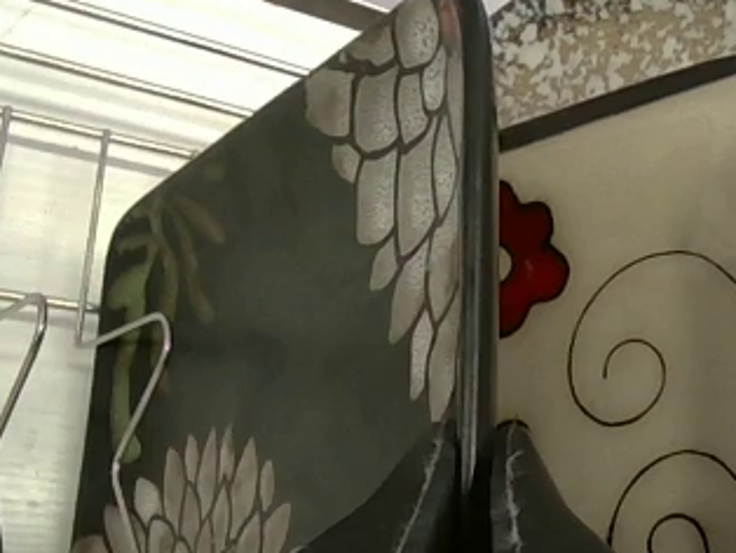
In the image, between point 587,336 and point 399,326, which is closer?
point 399,326

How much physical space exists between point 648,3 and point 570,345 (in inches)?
3.90

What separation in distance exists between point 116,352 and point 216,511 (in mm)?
84

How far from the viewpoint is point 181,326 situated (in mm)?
254

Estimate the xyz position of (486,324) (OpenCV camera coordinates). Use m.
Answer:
(0.019, 0.008, 0.146)

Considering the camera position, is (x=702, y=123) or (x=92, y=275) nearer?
(x=702, y=123)

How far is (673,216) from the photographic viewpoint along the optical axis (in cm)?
20.2

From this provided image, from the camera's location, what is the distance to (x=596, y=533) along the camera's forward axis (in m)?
0.092

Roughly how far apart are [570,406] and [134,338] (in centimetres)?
13.3

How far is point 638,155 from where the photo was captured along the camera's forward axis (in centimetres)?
21.2

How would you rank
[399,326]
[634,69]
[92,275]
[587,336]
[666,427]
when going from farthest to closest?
[92,275] → [634,69] → [587,336] → [666,427] → [399,326]

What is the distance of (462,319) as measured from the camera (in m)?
0.147

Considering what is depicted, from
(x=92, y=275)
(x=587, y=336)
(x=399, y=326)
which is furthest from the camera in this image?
(x=92, y=275)

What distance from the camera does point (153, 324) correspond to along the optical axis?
270 mm

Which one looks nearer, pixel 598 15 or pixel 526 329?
pixel 526 329

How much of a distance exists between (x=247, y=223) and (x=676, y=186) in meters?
0.103

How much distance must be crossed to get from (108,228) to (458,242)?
22.2 centimetres

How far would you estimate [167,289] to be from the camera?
0.873 ft

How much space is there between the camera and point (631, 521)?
0.628 ft

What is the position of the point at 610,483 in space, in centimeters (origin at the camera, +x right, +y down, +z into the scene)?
(5.4, 4.6, 19.8)

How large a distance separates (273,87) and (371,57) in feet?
0.665

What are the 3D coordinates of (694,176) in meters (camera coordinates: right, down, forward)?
(0.073, -0.022, 0.199)

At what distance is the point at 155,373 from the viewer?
0.856ft
